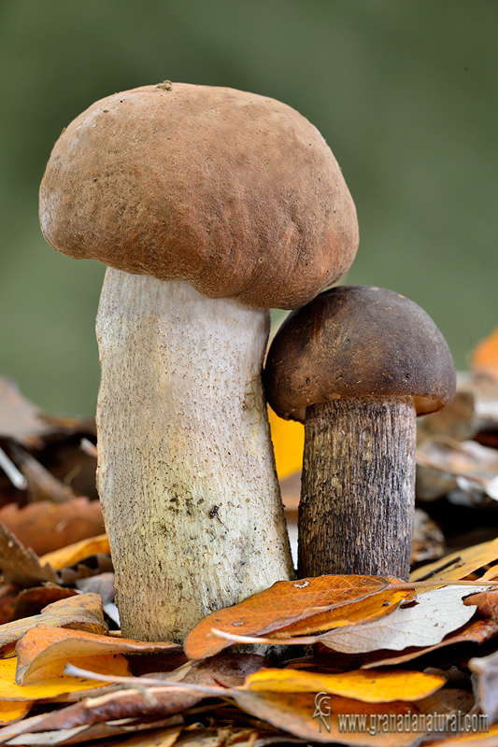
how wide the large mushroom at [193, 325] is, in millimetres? The physical width of the large mushroom at [193, 325] comes out to 67 mm.
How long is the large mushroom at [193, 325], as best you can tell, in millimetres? From one end to the other, the large mushroom at [193, 325] is roughly 149 mm.
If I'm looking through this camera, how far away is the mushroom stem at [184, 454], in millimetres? The distance from the camera to the mushroom stem at [184, 454] comes out to 240 mm.
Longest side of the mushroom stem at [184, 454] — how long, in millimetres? Tip to tip, the mushroom stem at [184, 454] measures about 98 mm.
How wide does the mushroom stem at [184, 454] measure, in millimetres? The real width of the mushroom stem at [184, 454] is roughly 47 mm.
